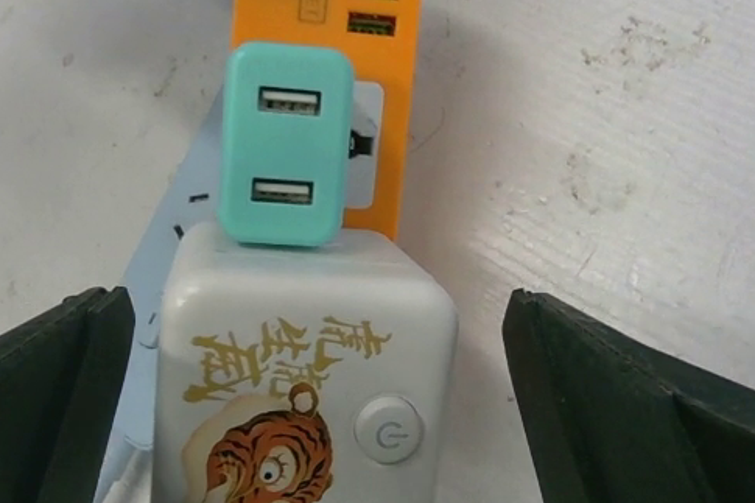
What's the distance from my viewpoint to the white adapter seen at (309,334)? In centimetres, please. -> I'd estimate 12.3 cm.
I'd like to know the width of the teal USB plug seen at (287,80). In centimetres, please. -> About 2.6 cm.
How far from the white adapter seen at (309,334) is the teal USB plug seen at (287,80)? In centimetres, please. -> Roughly 5.2 cm.
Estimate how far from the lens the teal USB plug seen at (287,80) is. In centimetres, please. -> The teal USB plug seen at (287,80) sits about 13.8 cm away.
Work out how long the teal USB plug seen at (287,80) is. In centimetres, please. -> I'd put the teal USB plug seen at (287,80) at 4.1 cm.
